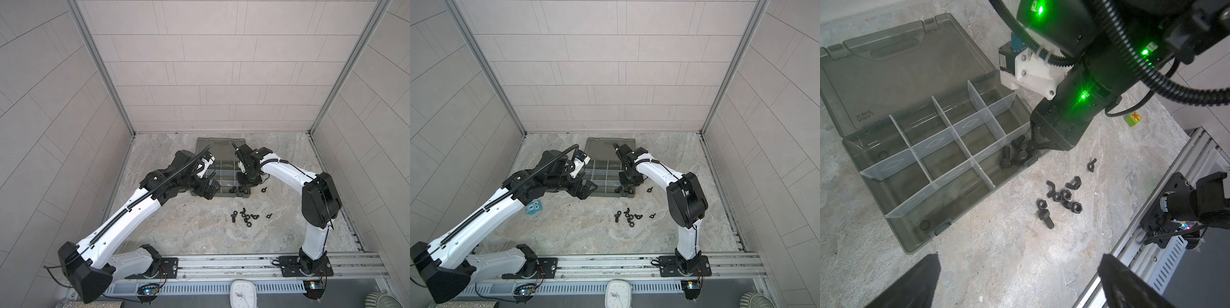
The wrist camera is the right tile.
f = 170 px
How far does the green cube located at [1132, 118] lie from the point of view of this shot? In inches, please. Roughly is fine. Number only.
19
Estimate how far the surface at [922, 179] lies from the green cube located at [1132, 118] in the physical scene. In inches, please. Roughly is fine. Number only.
21
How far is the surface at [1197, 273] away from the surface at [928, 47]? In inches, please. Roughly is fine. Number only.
31
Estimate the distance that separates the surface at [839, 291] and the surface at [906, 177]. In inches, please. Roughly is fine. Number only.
7
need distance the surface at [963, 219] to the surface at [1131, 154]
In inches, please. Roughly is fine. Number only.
17
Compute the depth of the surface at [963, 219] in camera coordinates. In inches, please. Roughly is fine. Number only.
12
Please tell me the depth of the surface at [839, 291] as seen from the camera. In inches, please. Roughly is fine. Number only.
9
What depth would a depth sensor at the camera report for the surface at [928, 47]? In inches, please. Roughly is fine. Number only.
15
